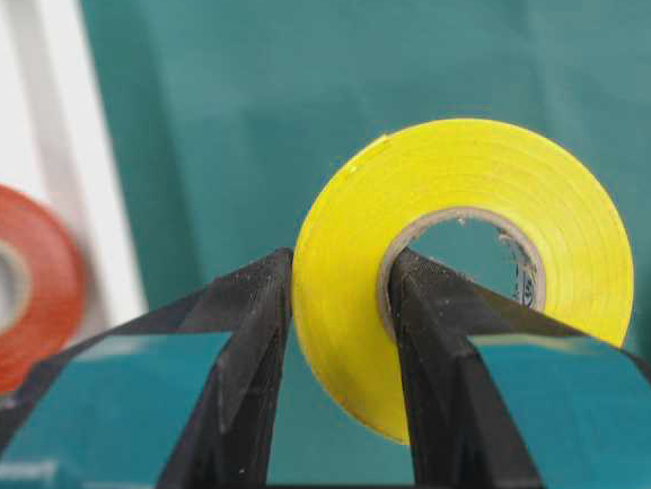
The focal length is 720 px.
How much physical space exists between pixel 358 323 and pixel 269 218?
130 mm

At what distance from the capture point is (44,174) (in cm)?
27.2

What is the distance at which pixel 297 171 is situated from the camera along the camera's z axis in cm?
26.6

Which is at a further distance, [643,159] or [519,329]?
[643,159]

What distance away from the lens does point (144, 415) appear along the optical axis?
0.252ft

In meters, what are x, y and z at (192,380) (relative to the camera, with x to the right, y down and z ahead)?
(-0.015, 0.015, 0.082)

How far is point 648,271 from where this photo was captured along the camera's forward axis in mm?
255

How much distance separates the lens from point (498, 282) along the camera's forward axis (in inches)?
10.21

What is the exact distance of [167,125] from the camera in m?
0.269

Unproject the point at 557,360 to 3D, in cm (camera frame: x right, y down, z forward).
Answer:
(2.7, 1.3, 8.3)

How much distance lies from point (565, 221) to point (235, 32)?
172mm

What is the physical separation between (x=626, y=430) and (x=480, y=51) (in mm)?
212

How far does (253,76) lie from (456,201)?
15.1 centimetres

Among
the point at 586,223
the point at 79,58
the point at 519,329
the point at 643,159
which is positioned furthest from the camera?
the point at 643,159

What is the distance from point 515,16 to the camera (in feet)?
0.853

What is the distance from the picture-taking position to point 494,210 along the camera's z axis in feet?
0.446

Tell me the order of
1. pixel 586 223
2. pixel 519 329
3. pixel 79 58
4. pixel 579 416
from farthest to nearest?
1. pixel 79 58
2. pixel 586 223
3. pixel 519 329
4. pixel 579 416

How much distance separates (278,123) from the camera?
26.6cm

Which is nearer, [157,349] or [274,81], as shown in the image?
[157,349]

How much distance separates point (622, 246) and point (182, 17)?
0.193 metres

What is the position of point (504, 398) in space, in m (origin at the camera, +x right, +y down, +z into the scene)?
(0.019, 0.017, 0.078)

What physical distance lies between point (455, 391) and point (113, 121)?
218 mm

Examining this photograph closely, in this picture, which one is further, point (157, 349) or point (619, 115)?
point (619, 115)
